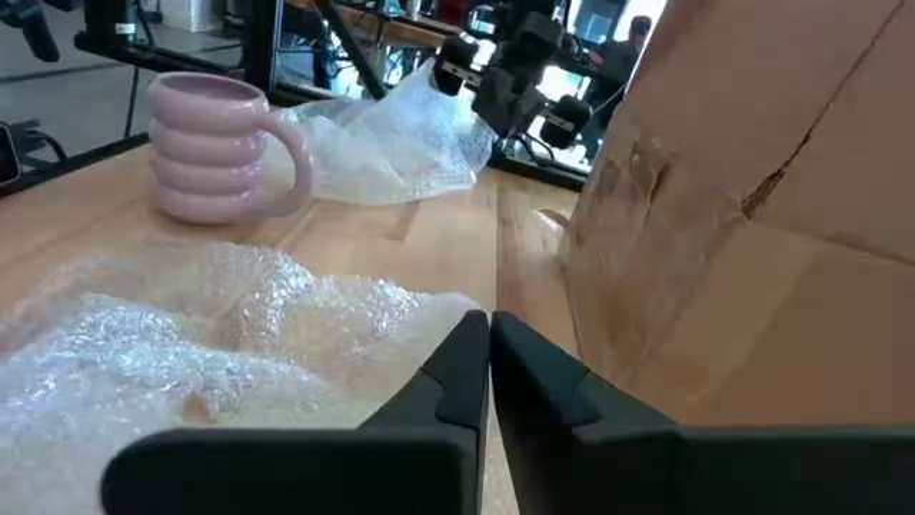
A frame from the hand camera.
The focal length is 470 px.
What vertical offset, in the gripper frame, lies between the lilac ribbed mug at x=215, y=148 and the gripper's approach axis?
Up by 12 mm.
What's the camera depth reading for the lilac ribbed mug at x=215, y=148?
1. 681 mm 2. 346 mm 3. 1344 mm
2
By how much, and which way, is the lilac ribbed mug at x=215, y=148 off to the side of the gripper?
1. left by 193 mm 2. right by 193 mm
1
